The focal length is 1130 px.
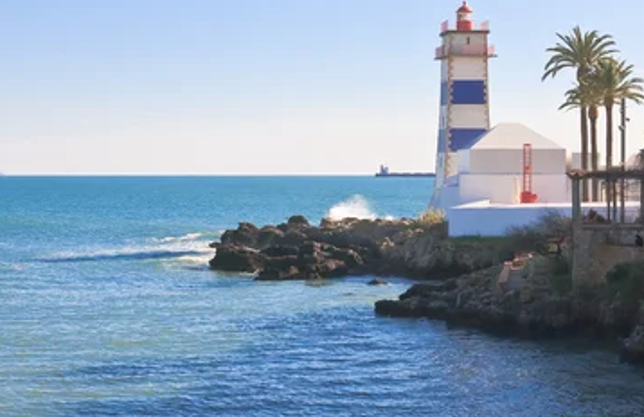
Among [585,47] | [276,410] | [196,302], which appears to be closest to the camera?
[276,410]

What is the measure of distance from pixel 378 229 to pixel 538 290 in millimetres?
31191

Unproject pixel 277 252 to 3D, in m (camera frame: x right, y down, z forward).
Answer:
(-2.72, 2.72, 69.86)

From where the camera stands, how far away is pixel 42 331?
45752 mm

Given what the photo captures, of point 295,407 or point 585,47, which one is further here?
point 585,47

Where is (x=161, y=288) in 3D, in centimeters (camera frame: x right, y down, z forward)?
(-874, 435, 6156)

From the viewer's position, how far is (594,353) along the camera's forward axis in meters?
39.5

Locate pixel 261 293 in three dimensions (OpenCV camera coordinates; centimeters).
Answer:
(-313, 444, 5874)

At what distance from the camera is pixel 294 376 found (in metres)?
36.1

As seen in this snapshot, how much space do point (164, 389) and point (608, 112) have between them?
37.6m

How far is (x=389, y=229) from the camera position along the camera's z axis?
76.8 metres

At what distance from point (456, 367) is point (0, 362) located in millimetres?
15380

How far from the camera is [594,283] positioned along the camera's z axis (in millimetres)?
45783

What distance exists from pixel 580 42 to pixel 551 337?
27.2m

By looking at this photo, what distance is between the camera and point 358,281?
6404cm

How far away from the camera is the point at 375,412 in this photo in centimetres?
3122

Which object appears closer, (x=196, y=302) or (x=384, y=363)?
(x=384, y=363)

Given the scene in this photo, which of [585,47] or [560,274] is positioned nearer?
[560,274]

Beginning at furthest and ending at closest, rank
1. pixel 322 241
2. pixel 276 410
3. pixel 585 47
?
pixel 322 241
pixel 585 47
pixel 276 410

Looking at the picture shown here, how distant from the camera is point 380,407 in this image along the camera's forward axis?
31916mm

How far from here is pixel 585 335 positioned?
140 ft

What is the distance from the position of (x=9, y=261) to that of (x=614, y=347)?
1958 inches

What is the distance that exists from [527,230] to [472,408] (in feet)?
101
